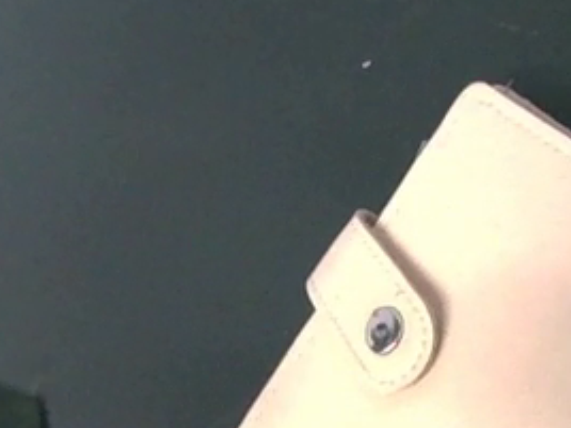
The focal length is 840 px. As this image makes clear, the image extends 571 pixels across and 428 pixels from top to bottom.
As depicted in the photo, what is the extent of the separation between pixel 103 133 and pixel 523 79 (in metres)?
0.18

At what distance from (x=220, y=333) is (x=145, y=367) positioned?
3.5 cm

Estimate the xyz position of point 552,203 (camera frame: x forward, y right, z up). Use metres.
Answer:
(0.154, 0.050, 0.002)

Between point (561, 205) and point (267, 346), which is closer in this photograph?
point (561, 205)

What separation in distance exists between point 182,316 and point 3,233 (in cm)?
13.4

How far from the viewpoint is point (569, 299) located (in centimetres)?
14.6

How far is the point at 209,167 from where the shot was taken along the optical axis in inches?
10.33

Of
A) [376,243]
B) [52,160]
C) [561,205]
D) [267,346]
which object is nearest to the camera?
[561,205]

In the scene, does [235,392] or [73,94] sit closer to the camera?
[235,392]

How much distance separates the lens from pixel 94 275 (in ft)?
0.96

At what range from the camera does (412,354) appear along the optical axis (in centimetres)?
16.3

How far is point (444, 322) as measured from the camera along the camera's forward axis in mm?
163

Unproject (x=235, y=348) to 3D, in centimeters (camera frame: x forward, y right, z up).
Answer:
(23.1, -1.4, -3.7)

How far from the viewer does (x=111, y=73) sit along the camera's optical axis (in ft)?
1.06

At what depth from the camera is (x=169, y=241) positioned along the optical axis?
26.7 centimetres

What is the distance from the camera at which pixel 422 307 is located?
0.537ft

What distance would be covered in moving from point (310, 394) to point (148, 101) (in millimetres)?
148

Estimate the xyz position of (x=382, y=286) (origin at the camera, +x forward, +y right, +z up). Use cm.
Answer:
(17.3, 2.0, -1.5)

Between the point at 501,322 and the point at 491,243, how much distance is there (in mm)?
16

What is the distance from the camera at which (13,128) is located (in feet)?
1.22

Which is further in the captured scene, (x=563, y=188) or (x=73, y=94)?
(x=73, y=94)

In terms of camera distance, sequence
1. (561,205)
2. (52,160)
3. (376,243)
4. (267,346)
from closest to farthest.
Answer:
(561,205) → (376,243) → (267,346) → (52,160)
